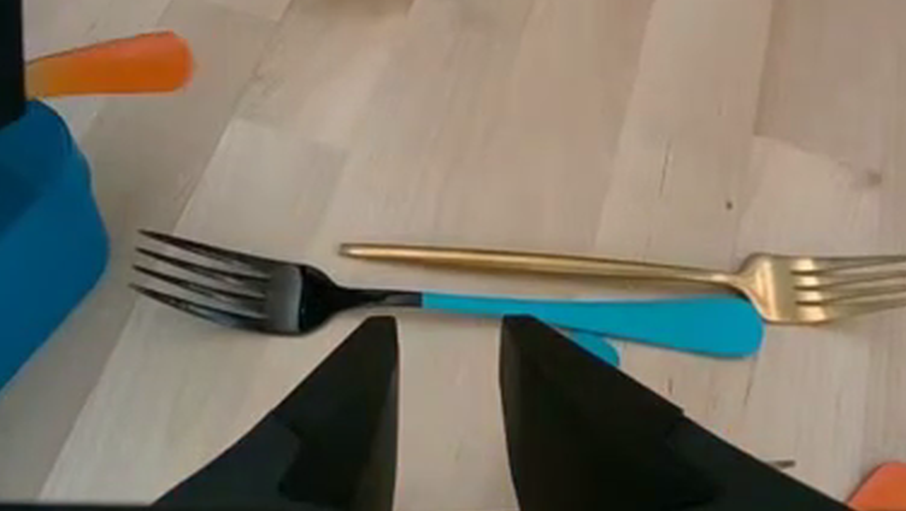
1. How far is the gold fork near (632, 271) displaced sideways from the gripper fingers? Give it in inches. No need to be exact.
3 in to the right.
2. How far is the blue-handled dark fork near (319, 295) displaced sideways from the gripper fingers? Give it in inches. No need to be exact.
1 in to the left.
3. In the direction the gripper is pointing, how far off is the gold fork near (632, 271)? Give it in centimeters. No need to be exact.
About 14 cm.
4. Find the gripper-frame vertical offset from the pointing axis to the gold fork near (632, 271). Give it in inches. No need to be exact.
2 in down.
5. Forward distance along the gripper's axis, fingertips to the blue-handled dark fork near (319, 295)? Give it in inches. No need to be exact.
About 5 in.
